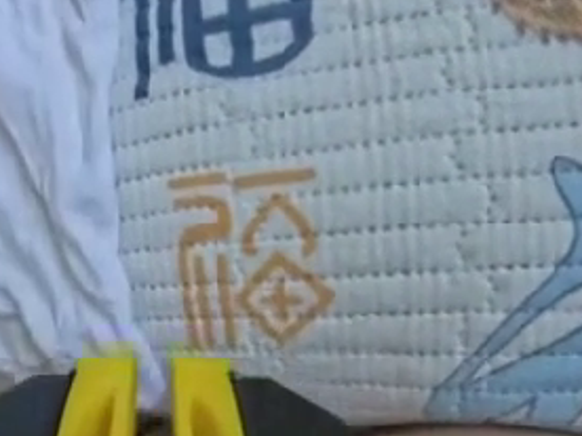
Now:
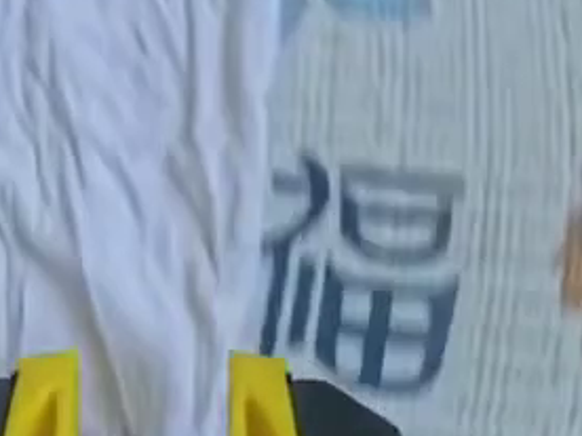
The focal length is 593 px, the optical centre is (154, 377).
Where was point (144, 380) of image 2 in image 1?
[42, 140]
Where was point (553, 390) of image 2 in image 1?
[441, 17]
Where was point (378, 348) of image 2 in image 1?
[245, 34]
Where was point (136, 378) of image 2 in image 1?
[35, 140]
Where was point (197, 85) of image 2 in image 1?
out of view
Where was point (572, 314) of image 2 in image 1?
out of view
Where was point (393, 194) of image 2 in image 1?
out of view
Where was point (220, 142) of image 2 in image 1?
out of view
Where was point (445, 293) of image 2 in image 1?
out of view
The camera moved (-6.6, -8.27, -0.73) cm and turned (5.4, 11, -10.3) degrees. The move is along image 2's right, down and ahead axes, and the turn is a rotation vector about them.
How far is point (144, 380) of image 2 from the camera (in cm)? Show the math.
In image 1: (42, 140)
Lens distortion: too large to triangulate
Estimated depth: about 22.2 cm
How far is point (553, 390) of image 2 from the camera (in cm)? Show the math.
In image 1: (441, 17)
Lens distortion: too large to triangulate
Estimated depth: about 17.8 cm
